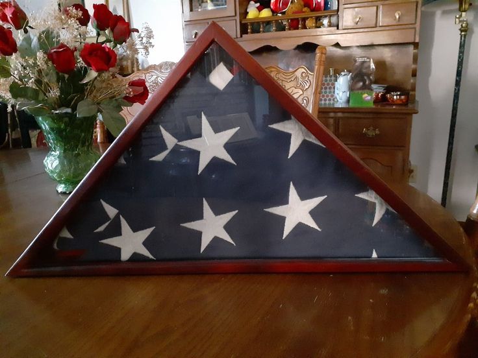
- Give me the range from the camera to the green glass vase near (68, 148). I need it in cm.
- About 112.1 cm.
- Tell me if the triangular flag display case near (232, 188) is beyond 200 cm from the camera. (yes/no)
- No.
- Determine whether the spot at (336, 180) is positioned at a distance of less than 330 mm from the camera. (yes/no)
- No.
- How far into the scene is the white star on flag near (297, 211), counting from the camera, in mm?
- It's about 761 mm away.
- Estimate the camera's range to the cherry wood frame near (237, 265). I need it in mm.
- About 765 mm from the camera.
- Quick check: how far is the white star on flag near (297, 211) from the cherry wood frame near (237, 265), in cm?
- 12.2 cm
